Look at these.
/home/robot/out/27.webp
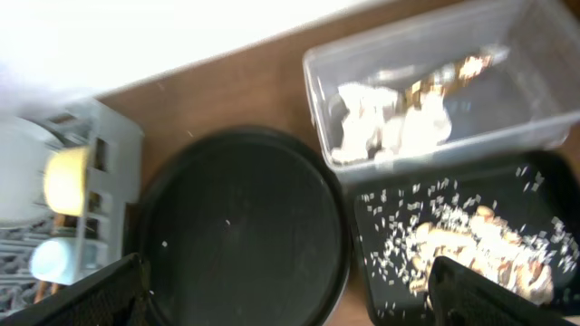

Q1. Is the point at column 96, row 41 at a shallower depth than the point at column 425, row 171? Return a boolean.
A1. false

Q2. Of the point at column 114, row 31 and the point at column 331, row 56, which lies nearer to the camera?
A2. the point at column 331, row 56

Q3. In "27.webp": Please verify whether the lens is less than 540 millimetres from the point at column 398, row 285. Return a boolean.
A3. true

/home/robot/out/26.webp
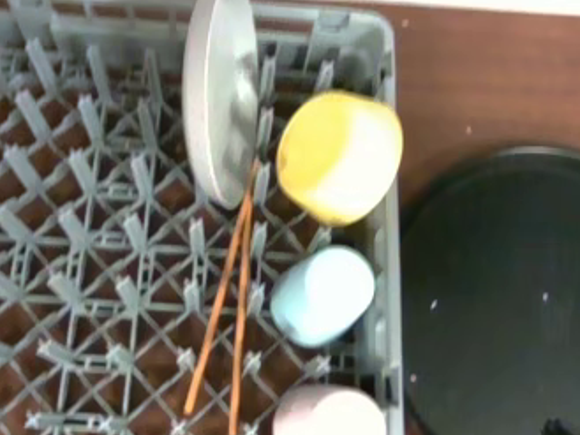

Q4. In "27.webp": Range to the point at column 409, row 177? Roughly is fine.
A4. around 422 millimetres

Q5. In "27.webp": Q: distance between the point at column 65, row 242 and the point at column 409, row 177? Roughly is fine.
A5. around 499 millimetres

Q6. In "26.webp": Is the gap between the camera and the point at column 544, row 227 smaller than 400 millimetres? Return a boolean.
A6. false

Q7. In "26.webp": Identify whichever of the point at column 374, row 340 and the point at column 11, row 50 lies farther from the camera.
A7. the point at column 11, row 50

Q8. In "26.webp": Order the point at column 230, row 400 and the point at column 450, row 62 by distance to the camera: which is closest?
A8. the point at column 230, row 400

